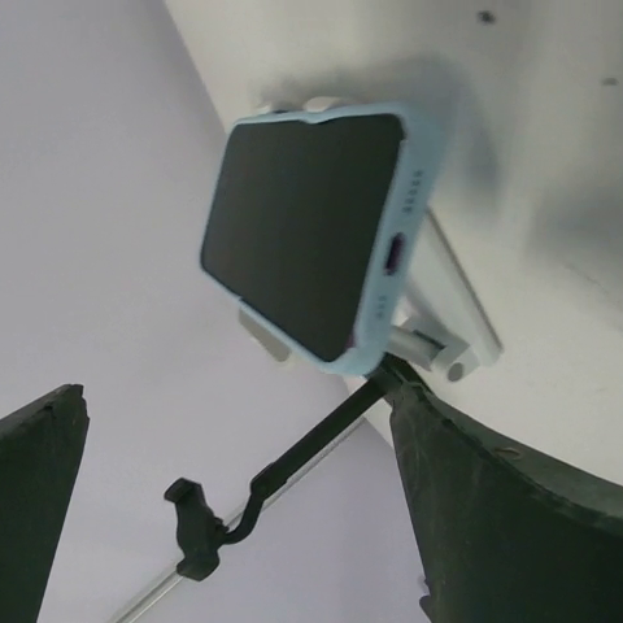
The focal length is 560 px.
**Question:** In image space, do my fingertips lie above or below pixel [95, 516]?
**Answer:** Above

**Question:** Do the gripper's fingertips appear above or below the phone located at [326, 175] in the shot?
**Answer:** Below

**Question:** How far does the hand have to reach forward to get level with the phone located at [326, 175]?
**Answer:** 0.056 m

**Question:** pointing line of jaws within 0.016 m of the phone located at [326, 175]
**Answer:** No

